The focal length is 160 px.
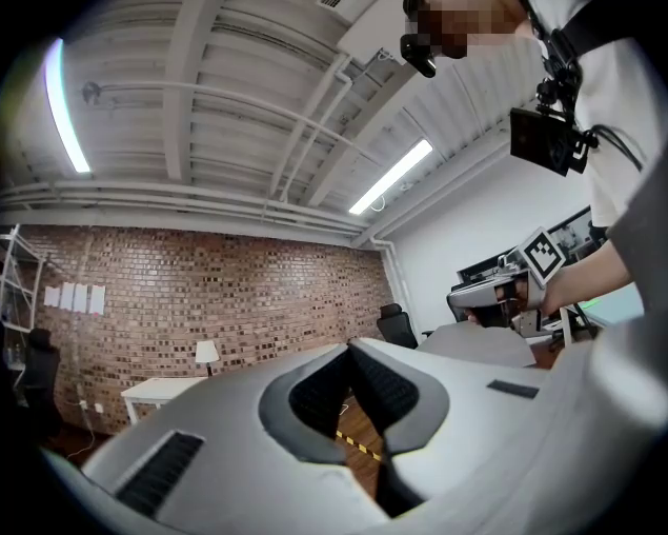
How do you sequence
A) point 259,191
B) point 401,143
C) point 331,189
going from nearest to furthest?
point 401,143
point 259,191
point 331,189

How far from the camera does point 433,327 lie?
230.0 cm

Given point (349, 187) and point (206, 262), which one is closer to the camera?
point (206, 262)

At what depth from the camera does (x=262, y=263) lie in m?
1.877

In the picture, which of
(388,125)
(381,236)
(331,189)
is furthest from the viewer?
(381,236)

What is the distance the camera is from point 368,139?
3.957 ft

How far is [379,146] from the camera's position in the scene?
1554 millimetres

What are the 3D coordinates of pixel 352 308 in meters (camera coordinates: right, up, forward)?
(0.291, -0.629, 2.383)

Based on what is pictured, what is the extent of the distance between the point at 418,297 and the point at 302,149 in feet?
9.237

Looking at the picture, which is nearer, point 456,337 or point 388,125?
point 456,337

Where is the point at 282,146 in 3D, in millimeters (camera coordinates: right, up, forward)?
(-562, 1277, 1389)

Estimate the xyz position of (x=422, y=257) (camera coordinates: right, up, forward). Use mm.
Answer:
(1528, 168, 2496)

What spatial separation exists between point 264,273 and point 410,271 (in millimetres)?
2385

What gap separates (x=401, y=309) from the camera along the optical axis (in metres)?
2.032

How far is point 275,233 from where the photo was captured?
83.00 inches

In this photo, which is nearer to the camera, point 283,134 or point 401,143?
point 283,134

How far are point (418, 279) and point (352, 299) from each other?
122.0 cm

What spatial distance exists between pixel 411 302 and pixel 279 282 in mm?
2189

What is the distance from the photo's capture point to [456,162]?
1.505m

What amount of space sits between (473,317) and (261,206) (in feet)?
7.030

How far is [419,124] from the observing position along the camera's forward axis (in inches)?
49.72

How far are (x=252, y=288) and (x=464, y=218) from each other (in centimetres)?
309.0

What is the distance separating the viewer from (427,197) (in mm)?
1783
